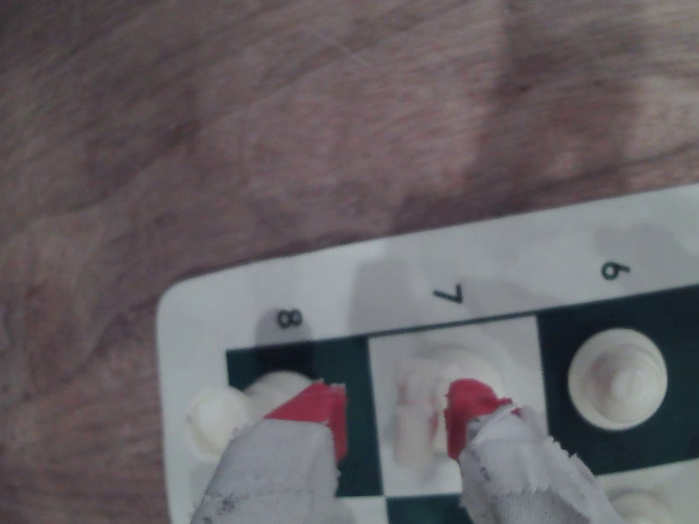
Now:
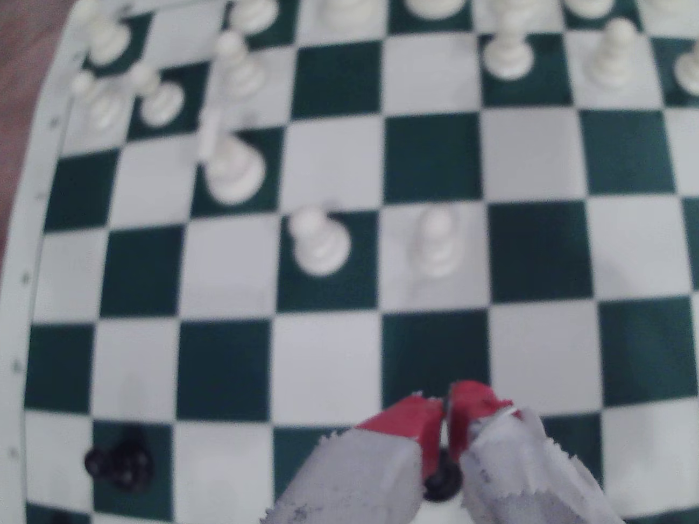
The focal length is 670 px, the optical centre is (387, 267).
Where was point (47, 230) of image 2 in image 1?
out of view
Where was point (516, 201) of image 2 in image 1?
out of view
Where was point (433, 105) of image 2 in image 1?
out of view
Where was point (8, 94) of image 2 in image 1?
[97, 459]
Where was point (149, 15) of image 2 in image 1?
[361, 336]
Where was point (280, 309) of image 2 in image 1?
out of view
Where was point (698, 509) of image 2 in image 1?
out of view
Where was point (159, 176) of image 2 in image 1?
out of view
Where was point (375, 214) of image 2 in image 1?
out of view
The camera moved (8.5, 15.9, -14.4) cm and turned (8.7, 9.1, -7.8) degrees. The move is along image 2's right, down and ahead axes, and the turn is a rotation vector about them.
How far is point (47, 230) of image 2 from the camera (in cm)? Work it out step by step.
Same point in image 1: out of view, so can't triangulate
Depth ≈ 25.6 cm
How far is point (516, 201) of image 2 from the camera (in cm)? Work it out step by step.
Same point in image 1: out of view, so can't triangulate
Depth ≈ 23.3 cm
